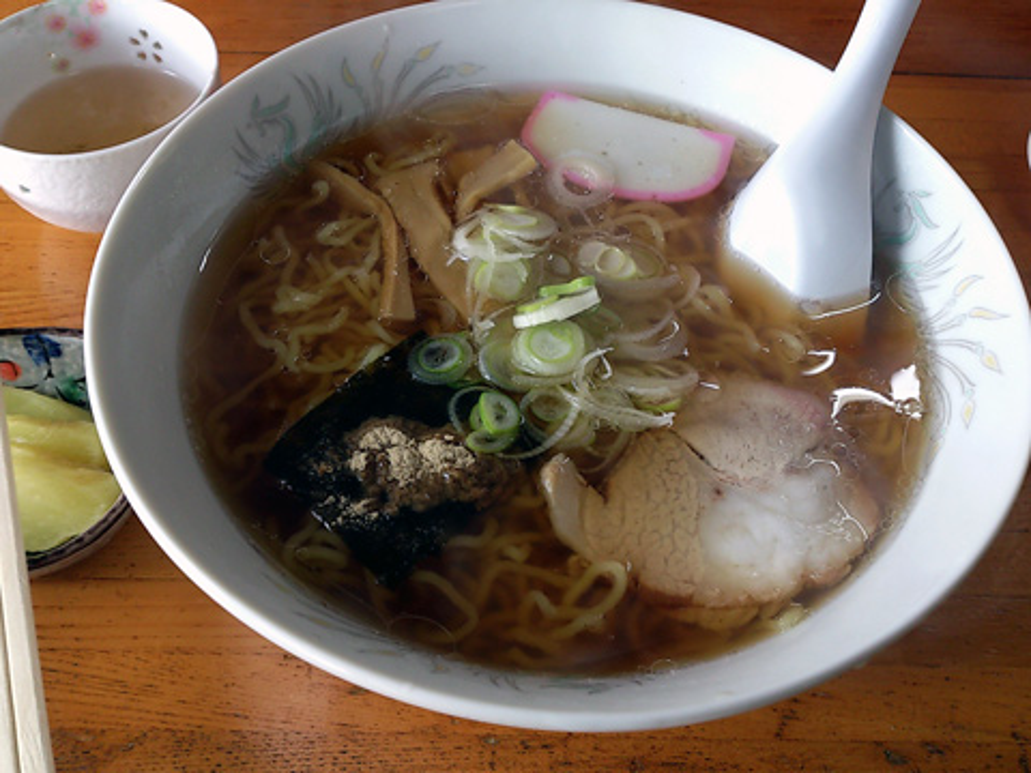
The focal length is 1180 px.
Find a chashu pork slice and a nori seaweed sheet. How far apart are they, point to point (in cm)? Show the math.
Chashu pork slice: pixel (722, 505), depth ≈ 27.3 cm
Nori seaweed sheet: pixel (336, 484), depth ≈ 26.4 cm
Gap in the image plane ≈ 8.8 cm
Depth gap = 27.3 − 26.4 = 0.9 cm
Total distance = √(gap in the image plane² + depth gap²) = √(8.8² + 0.9²) = 8.8 cm
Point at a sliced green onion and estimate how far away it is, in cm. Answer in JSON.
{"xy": [555, 308], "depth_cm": 28.3}
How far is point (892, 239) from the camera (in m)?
0.307
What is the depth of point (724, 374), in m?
0.294
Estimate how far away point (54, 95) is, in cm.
33.1
